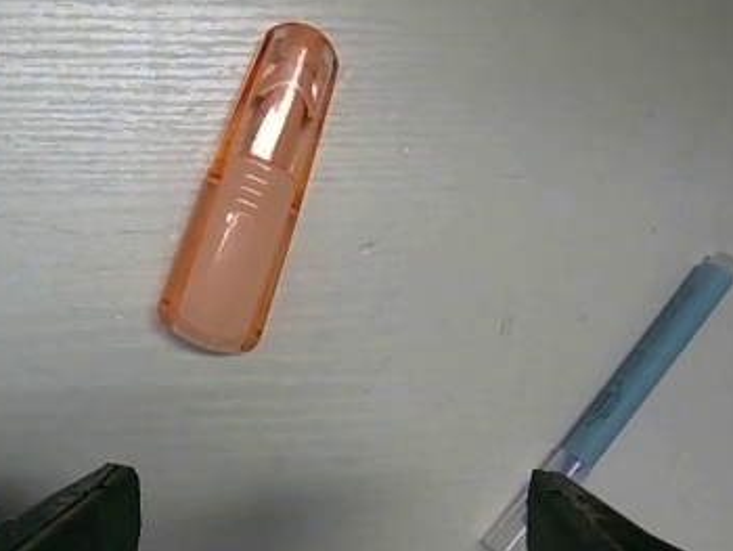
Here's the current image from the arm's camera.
Input: What distance is the blue pen at (713, 275) from the robot's fingertips? Use inches. No need to be exact.
Output: 7 inches
Input: Compared with the jaws, is the orange cap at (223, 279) on the left or the right?
Output: left
Input: What's the depth of the orange cap in this frame? Use inches. No need to be exact.
Output: 8 inches
